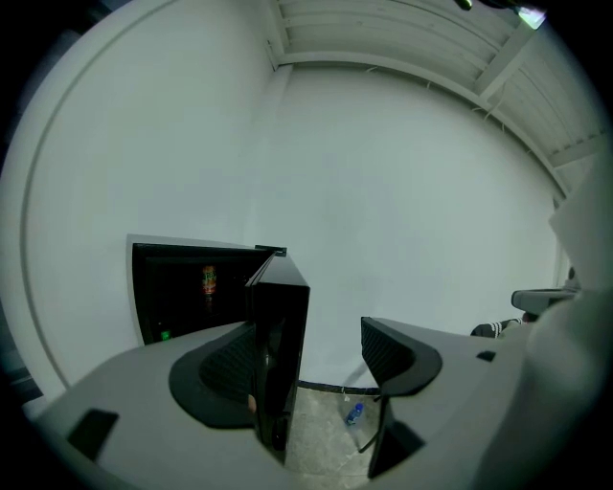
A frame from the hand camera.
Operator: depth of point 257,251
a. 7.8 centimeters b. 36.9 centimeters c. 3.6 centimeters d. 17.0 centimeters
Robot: b. 36.9 centimeters
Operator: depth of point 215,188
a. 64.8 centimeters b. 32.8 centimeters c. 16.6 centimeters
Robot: a. 64.8 centimeters
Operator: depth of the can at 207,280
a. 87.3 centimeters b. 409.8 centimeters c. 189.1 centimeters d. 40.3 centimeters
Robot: d. 40.3 centimeters
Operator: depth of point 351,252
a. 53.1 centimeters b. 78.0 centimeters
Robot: b. 78.0 centimeters
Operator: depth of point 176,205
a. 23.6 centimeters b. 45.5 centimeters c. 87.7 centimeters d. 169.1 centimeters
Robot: b. 45.5 centimeters
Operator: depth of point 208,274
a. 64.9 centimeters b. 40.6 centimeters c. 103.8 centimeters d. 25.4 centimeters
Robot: b. 40.6 centimeters
